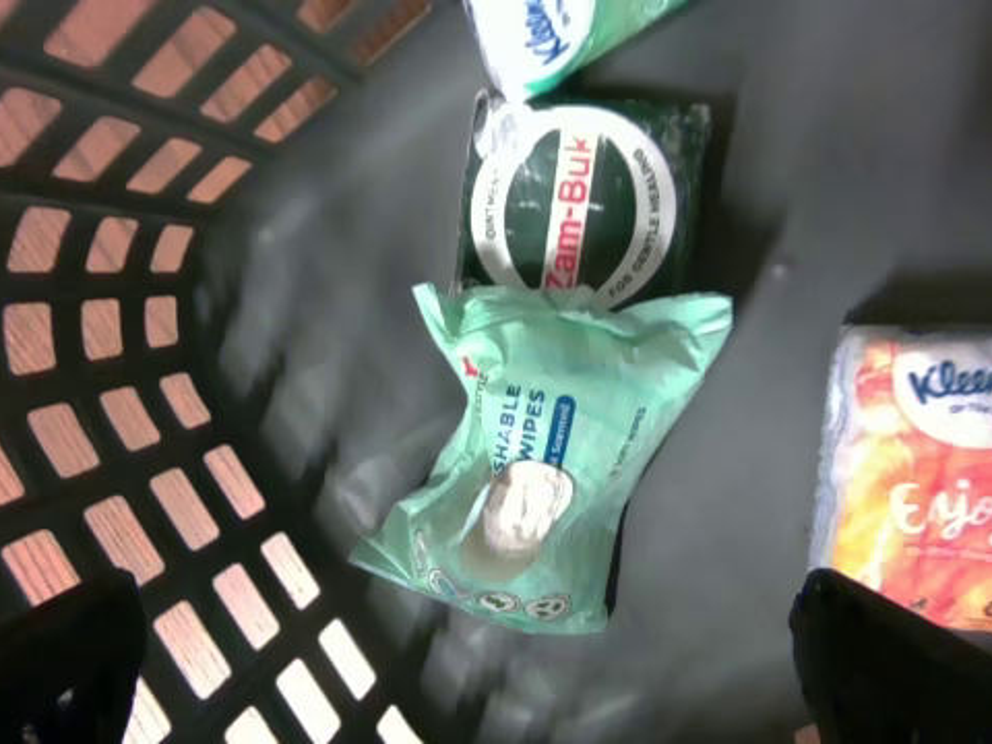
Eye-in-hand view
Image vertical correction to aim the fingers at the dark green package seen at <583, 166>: Up.
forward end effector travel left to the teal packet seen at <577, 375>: 7.0cm.
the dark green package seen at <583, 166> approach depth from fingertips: 11.4cm.
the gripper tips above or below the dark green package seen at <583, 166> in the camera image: Below.
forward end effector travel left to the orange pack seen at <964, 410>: 6.6cm.
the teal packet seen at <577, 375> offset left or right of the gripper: 2.7cm to the right.
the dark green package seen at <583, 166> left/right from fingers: 3.3cm to the right.
